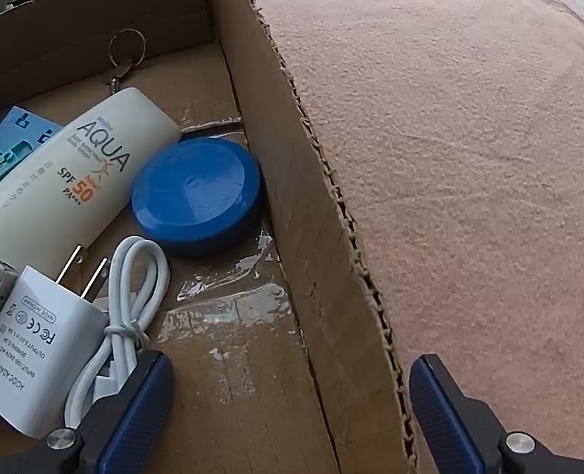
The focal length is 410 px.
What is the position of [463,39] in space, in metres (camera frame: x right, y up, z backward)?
(0.110, 0.127, -0.225)

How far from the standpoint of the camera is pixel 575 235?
14.8 centimetres

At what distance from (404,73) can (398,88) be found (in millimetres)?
15

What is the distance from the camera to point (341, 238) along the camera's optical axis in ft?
0.268

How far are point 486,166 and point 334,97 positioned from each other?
0.080 meters

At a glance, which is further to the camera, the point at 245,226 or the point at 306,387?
the point at 245,226

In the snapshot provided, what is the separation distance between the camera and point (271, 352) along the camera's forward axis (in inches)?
4.84

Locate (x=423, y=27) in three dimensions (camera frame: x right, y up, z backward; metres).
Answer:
(0.085, 0.137, -0.232)

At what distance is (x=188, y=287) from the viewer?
135mm

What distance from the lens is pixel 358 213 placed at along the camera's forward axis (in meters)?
0.156

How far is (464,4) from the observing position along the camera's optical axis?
25.5 cm

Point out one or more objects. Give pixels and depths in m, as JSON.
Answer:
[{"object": "blue round tin", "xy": [196, 197], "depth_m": 0.141}, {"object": "sunscreen tube", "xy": [70, 197], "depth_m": 0.133}, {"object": "white charger", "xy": [37, 342], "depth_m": 0.100}, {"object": "pink mat", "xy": [553, 190], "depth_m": 0.161}, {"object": "box", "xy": [322, 168], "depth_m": 0.087}]

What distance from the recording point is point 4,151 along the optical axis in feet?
0.545

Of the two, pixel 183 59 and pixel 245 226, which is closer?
pixel 245 226

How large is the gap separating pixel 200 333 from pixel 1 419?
83 millimetres

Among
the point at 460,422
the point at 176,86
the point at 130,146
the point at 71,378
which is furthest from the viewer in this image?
the point at 176,86

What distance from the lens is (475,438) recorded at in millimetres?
73

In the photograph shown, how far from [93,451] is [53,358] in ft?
0.144
